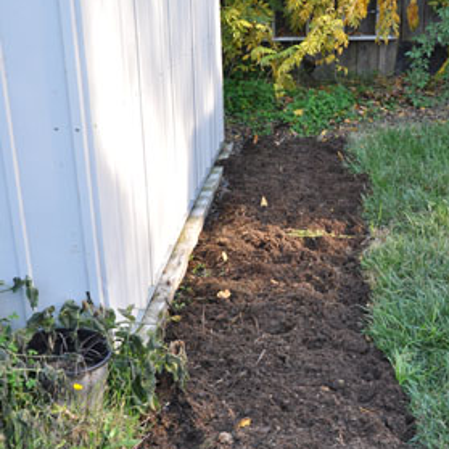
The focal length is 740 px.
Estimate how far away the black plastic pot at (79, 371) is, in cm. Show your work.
Edges: (28, 348), (109, 348)
Physical size ≈ 26.7 cm
Size in the image = 109 − 28 = 81 px
Distance from the camera = focal length × physical size ÷ size in the image = 740 × 26.7 ÷ 81 = 243.9 cm
